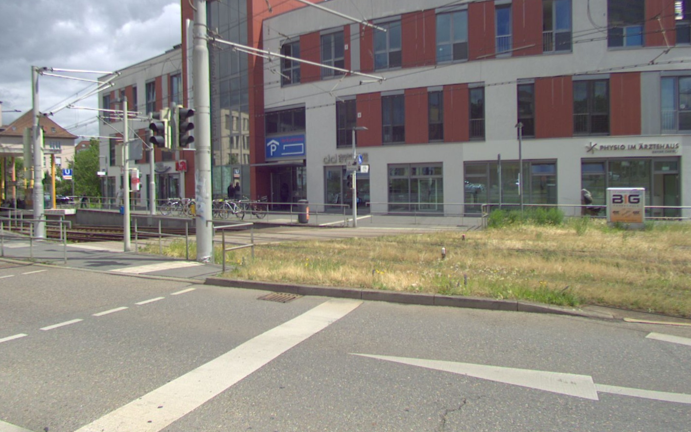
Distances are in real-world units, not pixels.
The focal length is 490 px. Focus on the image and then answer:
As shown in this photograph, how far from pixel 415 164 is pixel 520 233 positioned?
35.9ft

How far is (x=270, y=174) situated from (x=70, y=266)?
22.2m

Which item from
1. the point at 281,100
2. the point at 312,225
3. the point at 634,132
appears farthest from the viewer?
the point at 281,100

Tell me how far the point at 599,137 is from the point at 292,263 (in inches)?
799

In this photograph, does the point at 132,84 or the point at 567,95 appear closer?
the point at 567,95

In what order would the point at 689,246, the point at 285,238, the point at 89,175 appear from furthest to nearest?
1. the point at 89,175
2. the point at 285,238
3. the point at 689,246

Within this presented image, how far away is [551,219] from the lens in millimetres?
19121

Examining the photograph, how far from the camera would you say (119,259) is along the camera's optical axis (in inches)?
443

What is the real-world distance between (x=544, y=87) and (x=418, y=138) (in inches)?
253

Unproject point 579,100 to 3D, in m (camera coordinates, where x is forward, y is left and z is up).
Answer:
(24.38, -11.21, 5.46)

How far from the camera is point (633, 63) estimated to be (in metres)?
23.9

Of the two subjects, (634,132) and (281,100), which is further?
(281,100)

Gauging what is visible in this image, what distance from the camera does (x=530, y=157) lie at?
977 inches

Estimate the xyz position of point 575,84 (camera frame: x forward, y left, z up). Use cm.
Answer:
(2444, -1106, 621)

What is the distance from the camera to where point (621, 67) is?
23978mm

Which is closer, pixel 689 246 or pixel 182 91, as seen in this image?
pixel 689 246

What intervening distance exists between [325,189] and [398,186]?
3040cm

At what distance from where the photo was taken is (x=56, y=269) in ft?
32.1

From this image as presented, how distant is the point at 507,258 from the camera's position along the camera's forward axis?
34.4 ft

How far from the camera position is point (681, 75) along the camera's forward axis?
24.2 meters

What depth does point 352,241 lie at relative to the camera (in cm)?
1465

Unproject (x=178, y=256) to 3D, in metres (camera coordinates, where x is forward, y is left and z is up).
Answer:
(11.48, 4.00, -0.95)

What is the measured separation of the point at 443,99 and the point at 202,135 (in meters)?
17.9
